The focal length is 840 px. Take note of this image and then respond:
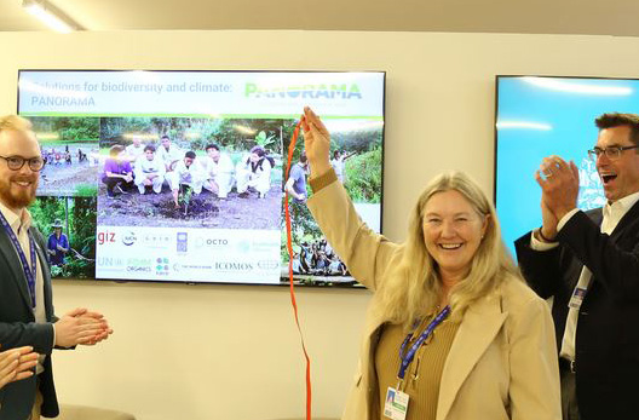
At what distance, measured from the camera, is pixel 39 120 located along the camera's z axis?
3.99 meters

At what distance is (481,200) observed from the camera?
91.6 inches

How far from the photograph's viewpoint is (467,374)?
2.16 metres

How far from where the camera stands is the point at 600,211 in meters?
3.17

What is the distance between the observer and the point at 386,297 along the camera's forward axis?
2383 mm

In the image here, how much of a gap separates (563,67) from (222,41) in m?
1.61

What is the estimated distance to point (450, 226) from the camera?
227cm

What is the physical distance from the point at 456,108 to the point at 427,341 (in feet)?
6.16

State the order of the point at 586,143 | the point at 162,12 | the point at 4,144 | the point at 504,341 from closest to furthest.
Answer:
1. the point at 504,341
2. the point at 4,144
3. the point at 586,143
4. the point at 162,12

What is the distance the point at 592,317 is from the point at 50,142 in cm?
259

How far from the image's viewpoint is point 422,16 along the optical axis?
7.35m

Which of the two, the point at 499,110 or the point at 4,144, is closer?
the point at 4,144

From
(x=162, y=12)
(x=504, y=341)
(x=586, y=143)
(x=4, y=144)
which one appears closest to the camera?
(x=504, y=341)

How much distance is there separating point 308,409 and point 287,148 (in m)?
1.19

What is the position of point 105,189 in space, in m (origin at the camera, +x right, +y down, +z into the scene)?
(-1.01, -0.10, 3.96)

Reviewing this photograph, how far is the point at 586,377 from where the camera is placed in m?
2.74

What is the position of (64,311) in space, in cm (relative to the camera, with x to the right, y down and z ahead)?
(-123, 49, 404)

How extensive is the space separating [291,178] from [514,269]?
1685mm

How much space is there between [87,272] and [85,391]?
0.57 m

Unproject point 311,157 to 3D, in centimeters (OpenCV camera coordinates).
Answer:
(-2, -16, 258)

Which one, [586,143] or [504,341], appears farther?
[586,143]

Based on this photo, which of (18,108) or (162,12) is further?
(162,12)

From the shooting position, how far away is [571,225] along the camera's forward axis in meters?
2.58
